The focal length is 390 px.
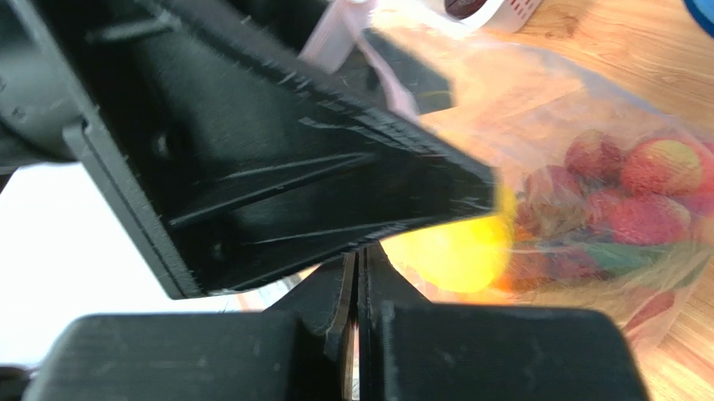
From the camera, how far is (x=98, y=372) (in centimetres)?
3.1

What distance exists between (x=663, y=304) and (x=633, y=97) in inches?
6.71

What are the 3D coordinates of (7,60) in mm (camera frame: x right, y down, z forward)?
(-93, -37, 102)

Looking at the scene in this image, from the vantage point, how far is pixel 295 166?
0.305 ft

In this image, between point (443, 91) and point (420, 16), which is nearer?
point (443, 91)

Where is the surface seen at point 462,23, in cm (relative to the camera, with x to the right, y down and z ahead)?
(9.2, -15.5, 33.6)

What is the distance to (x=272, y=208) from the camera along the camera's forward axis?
10.2cm

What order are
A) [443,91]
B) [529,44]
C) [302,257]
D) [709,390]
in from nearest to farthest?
[302,257], [443,91], [709,390], [529,44]

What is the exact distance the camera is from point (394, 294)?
8.9 cm

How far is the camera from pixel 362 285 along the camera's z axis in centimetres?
9.7

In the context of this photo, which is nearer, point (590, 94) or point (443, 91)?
point (443, 91)

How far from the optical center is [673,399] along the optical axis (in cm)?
29.0

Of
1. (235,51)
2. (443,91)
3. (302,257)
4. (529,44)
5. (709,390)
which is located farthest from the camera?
(529,44)

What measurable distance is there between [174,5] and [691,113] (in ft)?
1.229

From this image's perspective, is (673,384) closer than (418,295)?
No

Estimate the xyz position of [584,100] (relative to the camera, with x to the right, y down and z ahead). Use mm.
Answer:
(208, -92, 351)

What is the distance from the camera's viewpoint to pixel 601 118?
0.339m

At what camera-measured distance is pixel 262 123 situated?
8.8 centimetres

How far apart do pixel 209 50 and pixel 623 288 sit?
33.6 cm

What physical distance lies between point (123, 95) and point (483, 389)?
0.269ft

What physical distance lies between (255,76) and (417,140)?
3.9 centimetres

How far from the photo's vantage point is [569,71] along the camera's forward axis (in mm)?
365
